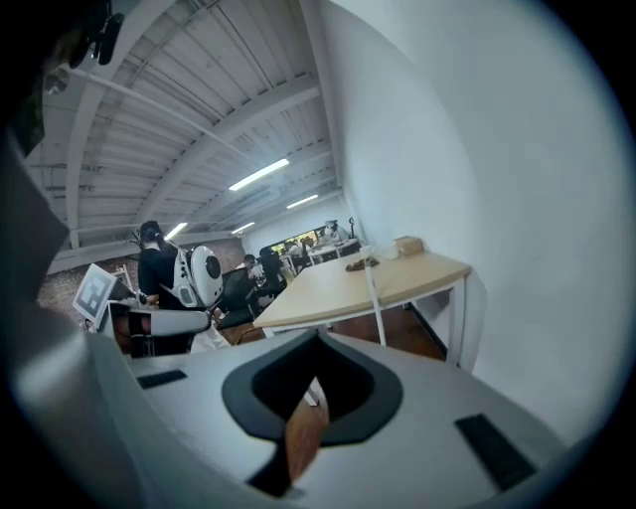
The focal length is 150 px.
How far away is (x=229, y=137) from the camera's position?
60.05 inches

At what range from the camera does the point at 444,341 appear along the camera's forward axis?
30.23 inches

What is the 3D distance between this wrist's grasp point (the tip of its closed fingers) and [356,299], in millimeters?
531

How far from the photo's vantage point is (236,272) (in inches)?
79.33

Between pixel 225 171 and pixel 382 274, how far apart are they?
3589 millimetres

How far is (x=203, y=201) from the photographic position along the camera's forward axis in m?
3.46

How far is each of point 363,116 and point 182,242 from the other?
5935mm

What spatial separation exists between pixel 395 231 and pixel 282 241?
411.6 cm

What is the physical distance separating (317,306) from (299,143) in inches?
132.60

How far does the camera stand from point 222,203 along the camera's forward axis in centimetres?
363.8

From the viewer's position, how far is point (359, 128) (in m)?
1.15

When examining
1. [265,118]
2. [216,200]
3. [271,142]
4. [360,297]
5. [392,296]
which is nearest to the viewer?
[392,296]

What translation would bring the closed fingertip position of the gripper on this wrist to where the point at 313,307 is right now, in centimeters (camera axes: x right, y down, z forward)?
(-1.5, 19.2, 54.9)

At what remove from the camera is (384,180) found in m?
1.15

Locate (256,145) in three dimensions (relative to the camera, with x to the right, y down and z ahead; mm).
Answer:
(-1159, -2031, 2352)

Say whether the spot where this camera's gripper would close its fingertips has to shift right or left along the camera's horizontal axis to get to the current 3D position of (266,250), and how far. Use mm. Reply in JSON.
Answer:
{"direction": "left", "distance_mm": 894}

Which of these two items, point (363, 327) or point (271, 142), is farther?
point (271, 142)

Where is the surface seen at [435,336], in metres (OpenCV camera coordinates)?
(0.907, 0.643, 0.899)

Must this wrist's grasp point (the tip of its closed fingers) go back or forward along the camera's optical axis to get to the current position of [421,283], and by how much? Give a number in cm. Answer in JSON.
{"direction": "forward", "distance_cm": 40.2}

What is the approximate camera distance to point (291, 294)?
92.9 centimetres

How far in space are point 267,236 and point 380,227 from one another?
13.210 feet

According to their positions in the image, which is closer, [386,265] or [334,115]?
[386,265]

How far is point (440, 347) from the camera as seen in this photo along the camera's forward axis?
81.7 centimetres

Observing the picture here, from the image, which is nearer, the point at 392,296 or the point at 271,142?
the point at 392,296

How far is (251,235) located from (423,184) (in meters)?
5.33

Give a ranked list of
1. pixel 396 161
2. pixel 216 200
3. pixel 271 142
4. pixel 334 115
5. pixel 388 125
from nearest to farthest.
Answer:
pixel 388 125 → pixel 396 161 → pixel 334 115 → pixel 271 142 → pixel 216 200

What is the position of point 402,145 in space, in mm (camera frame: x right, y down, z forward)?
(455, -582, 643)
